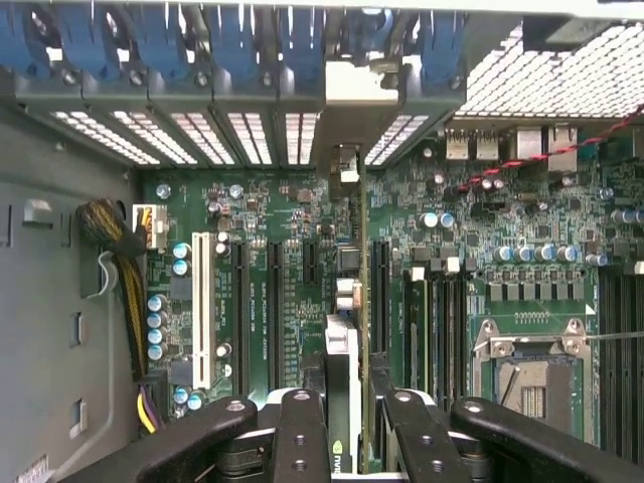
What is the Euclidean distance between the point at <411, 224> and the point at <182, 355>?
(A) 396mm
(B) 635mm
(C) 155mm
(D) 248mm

C

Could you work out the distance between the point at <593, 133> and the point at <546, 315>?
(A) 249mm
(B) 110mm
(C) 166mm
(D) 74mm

B

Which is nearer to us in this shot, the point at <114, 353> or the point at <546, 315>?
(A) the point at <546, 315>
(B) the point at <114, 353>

B

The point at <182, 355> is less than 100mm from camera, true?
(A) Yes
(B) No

B

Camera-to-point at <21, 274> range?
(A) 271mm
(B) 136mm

B

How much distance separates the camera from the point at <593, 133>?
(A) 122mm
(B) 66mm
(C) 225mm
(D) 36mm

C

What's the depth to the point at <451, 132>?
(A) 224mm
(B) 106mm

A

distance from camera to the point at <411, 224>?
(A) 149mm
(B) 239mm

B

